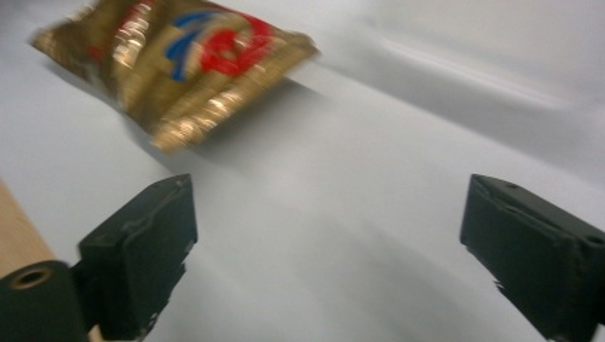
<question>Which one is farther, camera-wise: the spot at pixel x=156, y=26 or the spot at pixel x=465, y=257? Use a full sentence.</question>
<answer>Of the spot at pixel x=156, y=26 and the spot at pixel x=465, y=257, the one sitting further away is the spot at pixel x=156, y=26.</answer>
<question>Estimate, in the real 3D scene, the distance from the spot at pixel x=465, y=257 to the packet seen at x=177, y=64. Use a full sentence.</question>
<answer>Going straight from the spot at pixel x=465, y=257 to the packet seen at x=177, y=64 covers 6.1 inches.</answer>
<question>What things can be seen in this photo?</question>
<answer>A gold packet with blue and red print, two dark gripper fingers, a white surface, and a tan strip at the left edge.</answer>
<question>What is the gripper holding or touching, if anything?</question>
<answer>Nothing, its jaws are open and empty</answer>
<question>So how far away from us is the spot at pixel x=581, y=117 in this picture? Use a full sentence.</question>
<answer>The distance between the lens and the spot at pixel x=581, y=117 is 6.1 inches.</answer>
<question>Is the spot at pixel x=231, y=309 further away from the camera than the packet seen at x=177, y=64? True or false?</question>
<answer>false</answer>
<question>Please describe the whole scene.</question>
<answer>A shiny gold packet with blue and red markings lies on a smooth white surface at the upper left. Two dark gripper fingers reach in from the lower left and right, with empty space between them. The picture is somewhat blurry, and a tan strip shows at the lower left edge.</answer>
